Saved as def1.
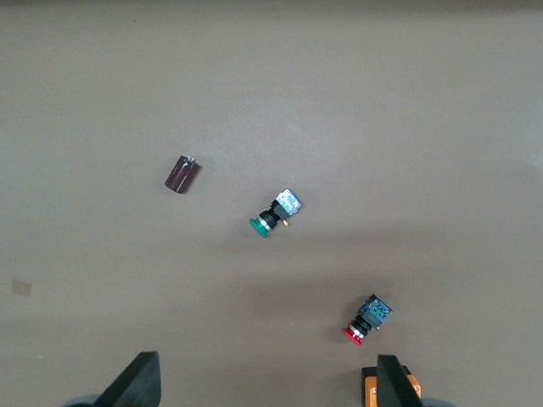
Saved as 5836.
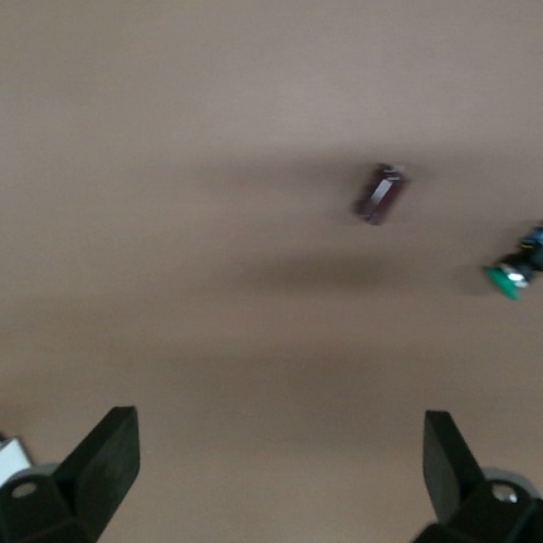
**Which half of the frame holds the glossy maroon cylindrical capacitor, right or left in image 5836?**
right

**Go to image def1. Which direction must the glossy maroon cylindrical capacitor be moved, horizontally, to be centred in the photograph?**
right

